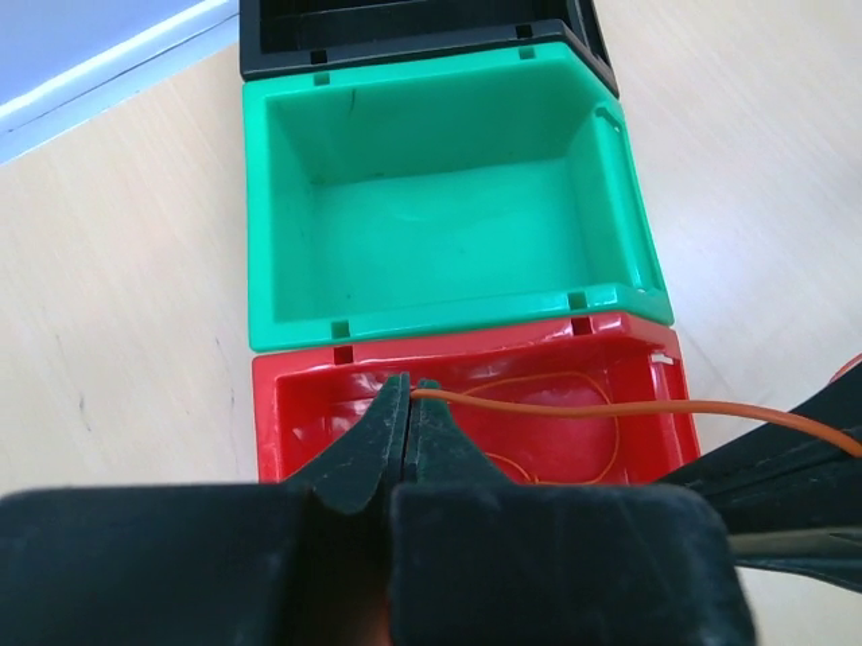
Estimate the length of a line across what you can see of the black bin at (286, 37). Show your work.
Physical size ≈ 17.8 cm
Opposite edges: (240, 33), (603, 47)
Apparent size = √((603 - 240)² + (47 - 33)²) = 363 px
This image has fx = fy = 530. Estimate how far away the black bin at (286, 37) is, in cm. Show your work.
Distance from the camera = focal length · physical size / apparent size = 530 · 17.8 / 363 = 26.0 cm
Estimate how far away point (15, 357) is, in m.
0.279
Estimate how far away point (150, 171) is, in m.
0.304
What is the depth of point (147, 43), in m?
0.329
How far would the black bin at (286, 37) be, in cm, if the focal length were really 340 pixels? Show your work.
Distance from the camera = focal length · physical size / apparent size = 340 · 17.8 / 363 = 16.7 cm
